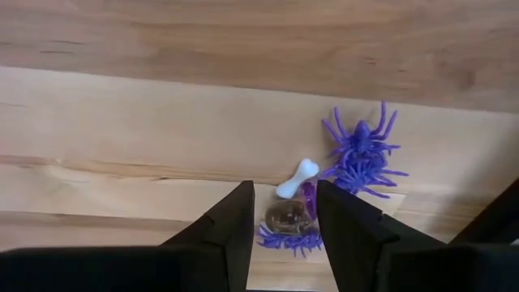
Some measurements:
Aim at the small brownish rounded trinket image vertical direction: down
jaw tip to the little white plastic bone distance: 2cm
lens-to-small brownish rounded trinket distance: 14cm
